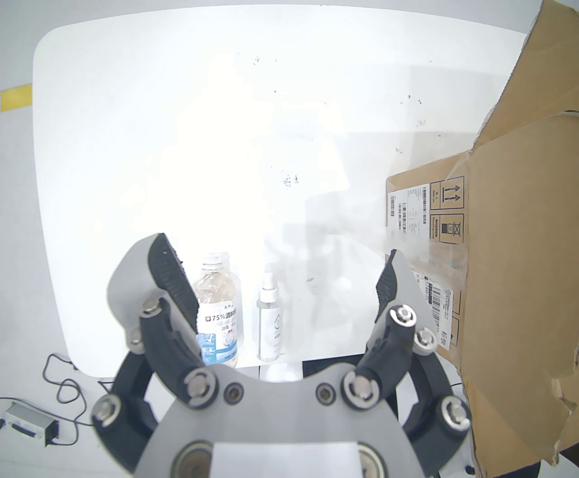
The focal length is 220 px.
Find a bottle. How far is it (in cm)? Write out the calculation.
Location: (268, 304)
Edge pixels: (269, 272), (270, 361)
Apparent size = sqrt((270 - 269)**2 + (361 - 272)**2) = 89 px
Real size ~ 14.2 cm
Distance = focal length * real size / apparent size = 220 * 14.2 / 89 = 35.1 cm
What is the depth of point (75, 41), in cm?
29.6
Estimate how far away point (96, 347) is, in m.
0.35
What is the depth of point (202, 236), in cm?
34.7
